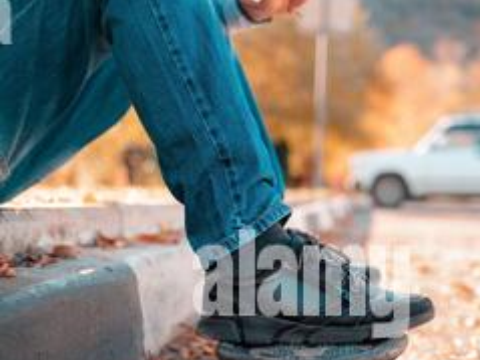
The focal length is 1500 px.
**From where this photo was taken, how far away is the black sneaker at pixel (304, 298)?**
1.8 m

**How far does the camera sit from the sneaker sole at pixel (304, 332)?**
1.8 m

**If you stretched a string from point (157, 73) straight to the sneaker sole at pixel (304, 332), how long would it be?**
0.3 m

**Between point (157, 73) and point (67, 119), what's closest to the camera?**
point (157, 73)

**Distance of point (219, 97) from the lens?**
1.7 m

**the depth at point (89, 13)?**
1.8 m

